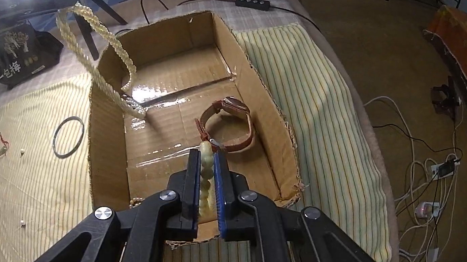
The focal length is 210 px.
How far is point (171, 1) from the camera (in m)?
0.434
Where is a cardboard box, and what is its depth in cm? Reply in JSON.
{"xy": [189, 60], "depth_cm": 29.9}
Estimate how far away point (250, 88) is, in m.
0.217
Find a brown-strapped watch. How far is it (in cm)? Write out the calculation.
Pixel: (230, 104)
Edge pixels: (216, 100), (235, 151)
Span in pixels = √((235 − 216)² + (151 − 100)²) = 54 px
Physical span ≈ 5.9 cm
Distance = focal length × physical span ÷ span in pixels = 210 × 5.9 ÷ 54 = 22.9 cm
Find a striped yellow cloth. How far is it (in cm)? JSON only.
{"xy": [340, 175], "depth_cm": 17.9}
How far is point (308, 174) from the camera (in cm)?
18.9
